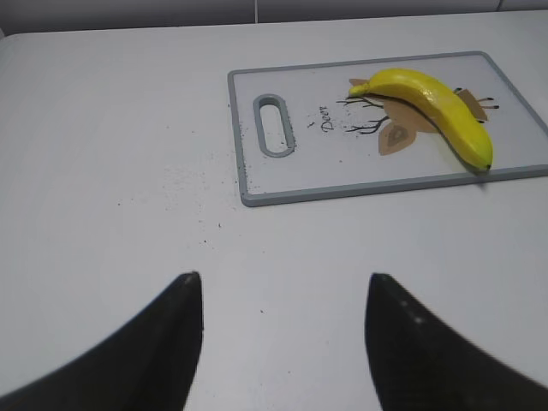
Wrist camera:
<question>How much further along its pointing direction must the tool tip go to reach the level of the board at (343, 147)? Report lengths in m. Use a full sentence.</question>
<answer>Counting only the direction the gripper points, the board at (343, 147) is ahead of the jaw tips by 0.358 m.</answer>
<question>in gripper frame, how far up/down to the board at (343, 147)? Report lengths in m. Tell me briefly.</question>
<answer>It's 0.045 m down in the gripper's frame.</answer>
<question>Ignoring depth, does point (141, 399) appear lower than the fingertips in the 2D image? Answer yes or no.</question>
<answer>Yes.</answer>
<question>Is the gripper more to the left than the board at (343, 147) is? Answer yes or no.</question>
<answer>Yes</answer>
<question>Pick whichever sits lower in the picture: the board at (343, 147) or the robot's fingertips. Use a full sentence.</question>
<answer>The robot's fingertips are lower in the picture.</answer>
